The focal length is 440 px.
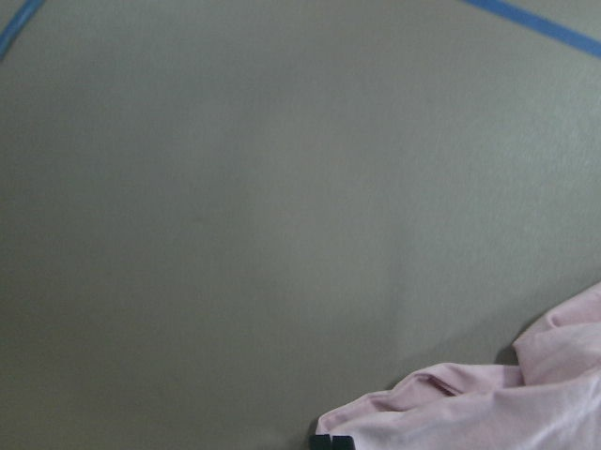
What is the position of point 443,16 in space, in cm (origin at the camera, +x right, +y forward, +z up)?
(7.1, 21.8, 10.6)

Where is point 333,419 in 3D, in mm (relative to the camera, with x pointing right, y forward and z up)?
(13, 170, -75)

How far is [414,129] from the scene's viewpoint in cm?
20.3

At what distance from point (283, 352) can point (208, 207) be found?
70 millimetres

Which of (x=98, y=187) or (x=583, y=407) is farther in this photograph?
(x=98, y=187)

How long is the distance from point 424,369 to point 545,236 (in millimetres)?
81

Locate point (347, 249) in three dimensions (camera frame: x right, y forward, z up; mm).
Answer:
(20, 189, -10)

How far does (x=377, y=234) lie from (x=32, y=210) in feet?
0.49

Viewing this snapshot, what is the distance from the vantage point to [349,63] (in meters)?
0.21

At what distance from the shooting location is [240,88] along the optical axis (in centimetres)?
20.6

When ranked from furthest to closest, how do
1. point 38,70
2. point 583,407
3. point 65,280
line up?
point 38,70
point 65,280
point 583,407

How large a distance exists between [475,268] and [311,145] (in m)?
0.09

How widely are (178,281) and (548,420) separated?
0.15 meters

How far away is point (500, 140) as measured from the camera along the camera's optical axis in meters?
0.20

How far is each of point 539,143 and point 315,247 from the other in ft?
0.38

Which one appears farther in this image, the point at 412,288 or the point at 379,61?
the point at 379,61

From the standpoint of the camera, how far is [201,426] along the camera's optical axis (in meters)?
0.17

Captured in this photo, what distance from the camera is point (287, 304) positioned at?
0.18m

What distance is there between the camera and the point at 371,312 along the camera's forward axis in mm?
183

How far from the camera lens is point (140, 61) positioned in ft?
0.68

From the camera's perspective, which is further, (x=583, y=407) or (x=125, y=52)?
(x=125, y=52)

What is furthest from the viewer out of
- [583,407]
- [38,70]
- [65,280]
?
[38,70]

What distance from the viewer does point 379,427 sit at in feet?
0.54
